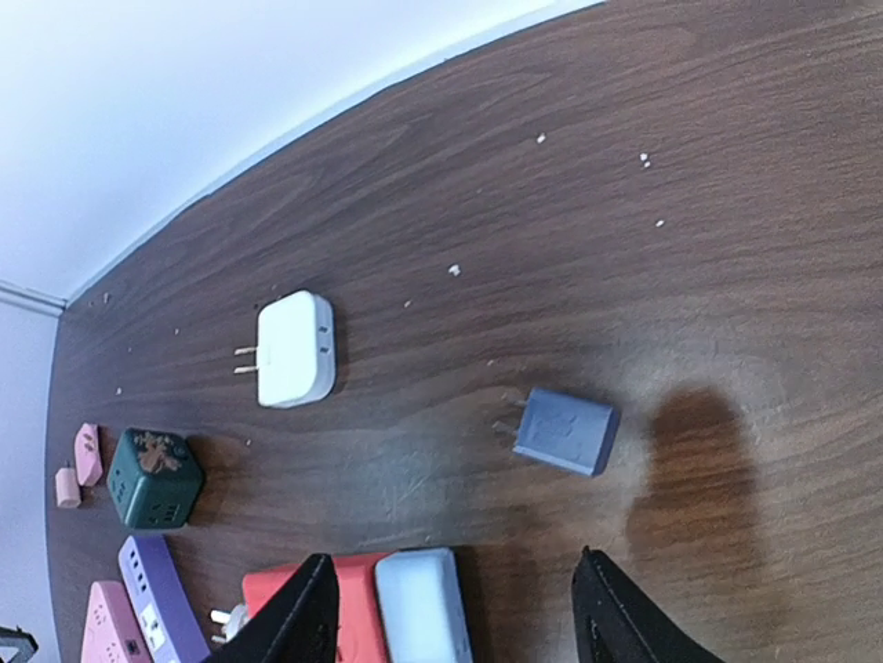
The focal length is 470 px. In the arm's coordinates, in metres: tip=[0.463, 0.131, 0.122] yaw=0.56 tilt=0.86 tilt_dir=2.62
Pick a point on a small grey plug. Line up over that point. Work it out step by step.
Small grey plug: at (566, 431)
Where the gripper would land: (580, 524)
Error right in the image ≈ 0.004 m
Error up in the image ≈ 0.039 m
Image right, in the arm's axes = (cos(yaw), sin(yaw)) = (cos(0.56), sin(0.56)) = (0.847, 0.531)
Image up, in the arm's axes = (-sin(yaw), cos(yaw)) = (-0.531, 0.847)
Move = error right × image right + error up × image up = 0.004 × (0.847, 0.531) + 0.039 × (-0.531, 0.847) = (-0.017, 0.035) m
Goal = tip + move = (0.463, 0.131) + (-0.017, 0.035) = (0.446, 0.166) m
Distance to move = √((-0.017)² + 0.035²) = 0.039 m
Lined up before moving (within 0.02 m)? 0.039 ≥ 0.02, so no
